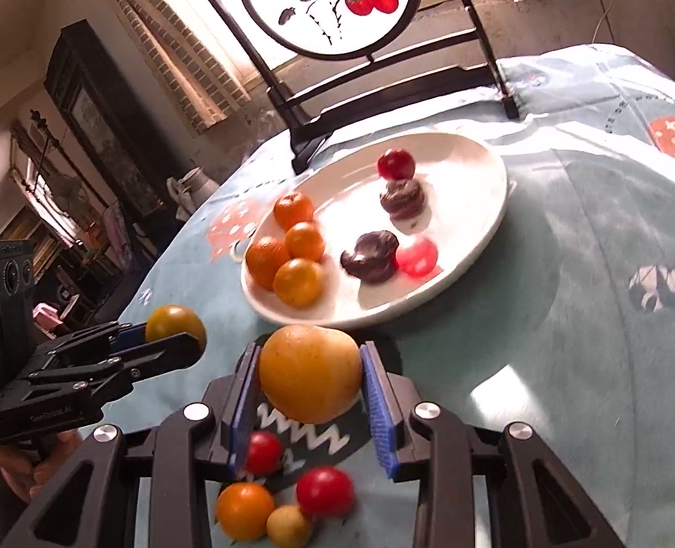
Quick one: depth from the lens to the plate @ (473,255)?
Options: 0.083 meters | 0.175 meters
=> 0.175 meters
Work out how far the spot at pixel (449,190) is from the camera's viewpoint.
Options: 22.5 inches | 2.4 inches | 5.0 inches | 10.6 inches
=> 10.6 inches
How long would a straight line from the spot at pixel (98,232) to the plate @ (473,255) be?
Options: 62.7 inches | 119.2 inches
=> 119.2 inches
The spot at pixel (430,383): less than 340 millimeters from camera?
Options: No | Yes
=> Yes
